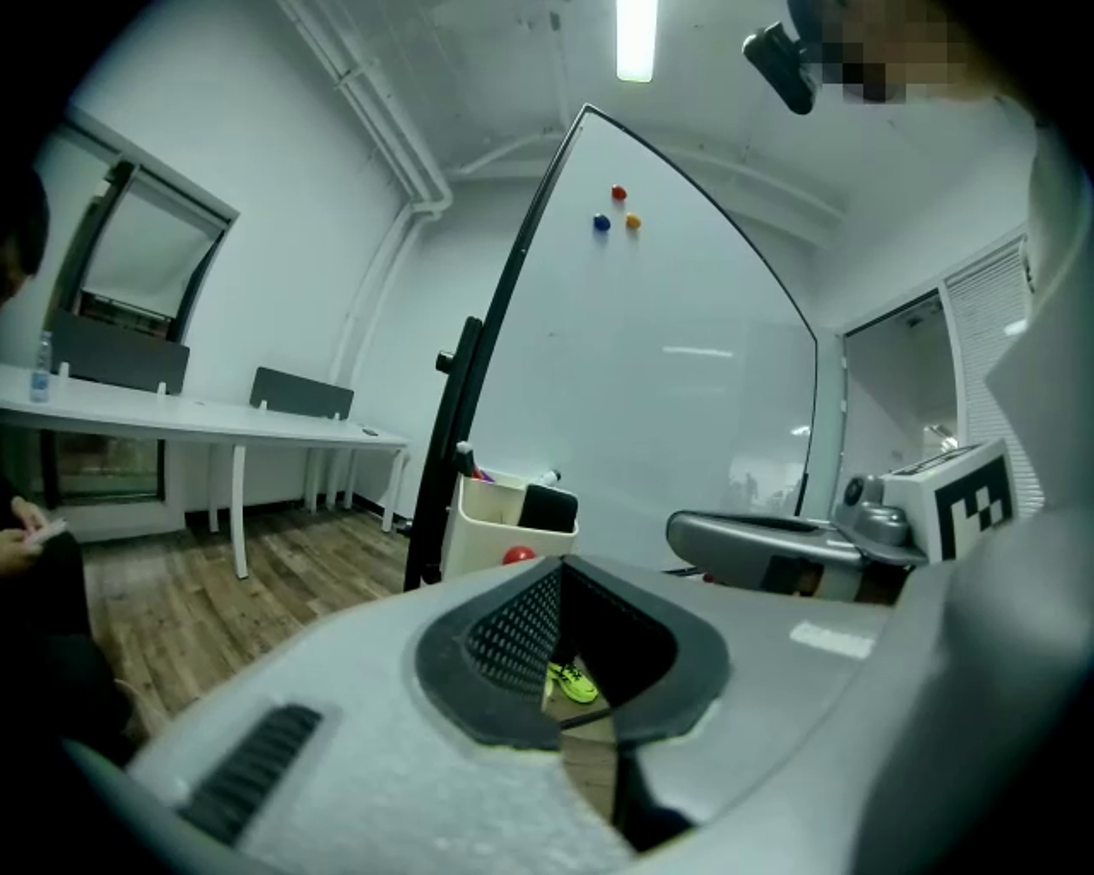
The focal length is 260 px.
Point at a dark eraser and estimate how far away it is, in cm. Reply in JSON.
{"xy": [549, 510], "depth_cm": 24.7}
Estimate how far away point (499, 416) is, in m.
0.30
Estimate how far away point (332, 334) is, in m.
1.52
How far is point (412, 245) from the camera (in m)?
1.88
